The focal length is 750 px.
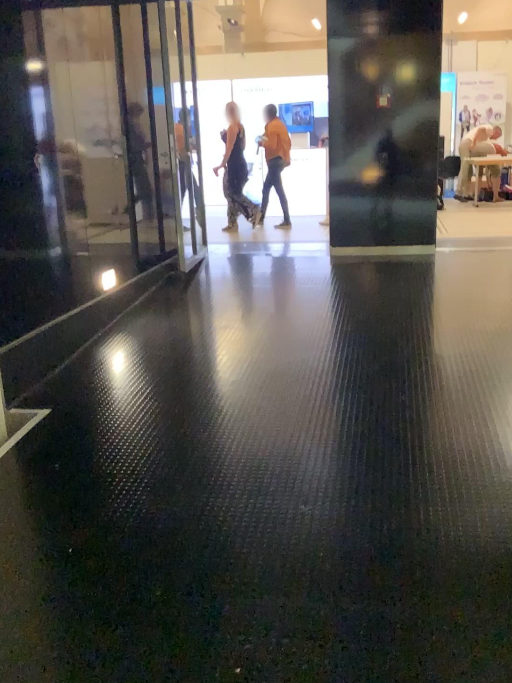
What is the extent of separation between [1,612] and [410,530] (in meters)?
1.48

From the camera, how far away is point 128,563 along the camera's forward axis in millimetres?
2724

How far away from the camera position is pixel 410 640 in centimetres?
224

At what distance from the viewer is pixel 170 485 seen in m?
3.28

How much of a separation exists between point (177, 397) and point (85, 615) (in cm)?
192

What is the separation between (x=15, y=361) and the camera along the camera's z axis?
15.5 feet

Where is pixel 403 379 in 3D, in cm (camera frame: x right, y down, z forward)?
(86, 22, 432)

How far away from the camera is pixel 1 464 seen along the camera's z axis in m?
3.53

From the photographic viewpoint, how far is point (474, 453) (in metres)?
3.39

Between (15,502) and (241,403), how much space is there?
4.51ft

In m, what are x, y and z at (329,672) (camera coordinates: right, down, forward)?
(0.21, 0.96, 2.14)

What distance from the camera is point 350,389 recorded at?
13.8 ft

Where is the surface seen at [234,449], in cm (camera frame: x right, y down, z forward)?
(-10, 52, 357)

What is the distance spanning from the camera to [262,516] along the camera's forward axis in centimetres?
297

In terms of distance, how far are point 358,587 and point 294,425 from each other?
136 cm

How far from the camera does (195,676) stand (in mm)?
2158
